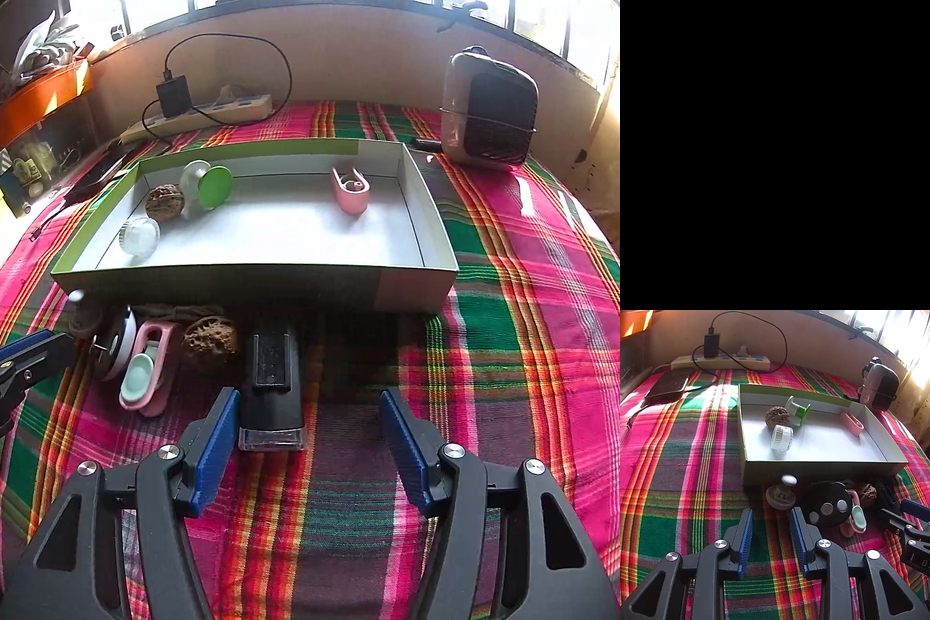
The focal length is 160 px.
<question>Of the black disc at (827, 505) and the power strip at (721, 362), which sits deeper in the scene?</question>
<answer>Probably the power strip.</answer>
<question>how far apart the black disc at (827, 505) and the power strip at (721, 362)
Measure in cm.</question>
<answer>That's roughly 38.7 cm.</answer>
<question>Could you check which is nearer to the camera, the spot at (850, 437) or the spot at (655, 468)?</question>
<answer>Going with the spot at (655, 468).</answer>
<question>From where this photo was taken, how far away is the spot at (848, 540) in cm?</question>
<answer>I'd estimate 13.4 cm.</answer>
<question>Estimate the camera's range to the spot at (695, 595). Measure in cm.</question>
<answer>I'd estimate 4.1 cm.</answer>
<question>The spot at (890, 377) or the spot at (704, 550): which one is farther away from the camera?</question>
<answer>The spot at (890, 377), it's more distant.</answer>
